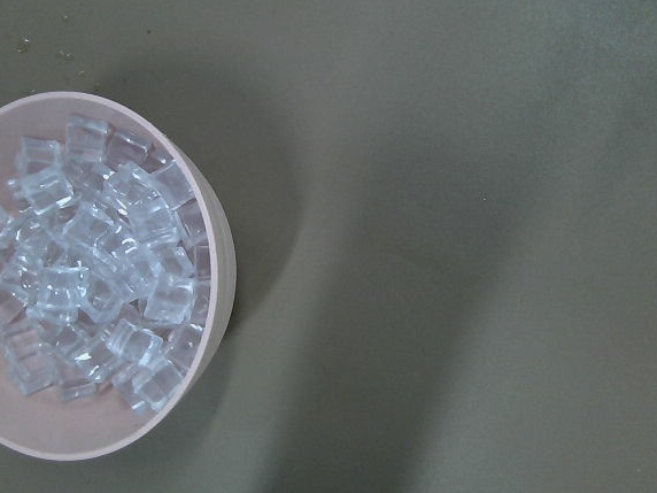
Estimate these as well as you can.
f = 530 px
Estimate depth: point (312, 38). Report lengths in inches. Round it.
14 in
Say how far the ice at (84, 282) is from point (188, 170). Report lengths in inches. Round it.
4 in
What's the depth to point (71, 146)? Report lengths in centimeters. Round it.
32 cm
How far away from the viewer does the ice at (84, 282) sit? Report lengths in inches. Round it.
12 in
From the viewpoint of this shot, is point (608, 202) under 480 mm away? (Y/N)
Y
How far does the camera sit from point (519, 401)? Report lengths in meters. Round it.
0.31 m
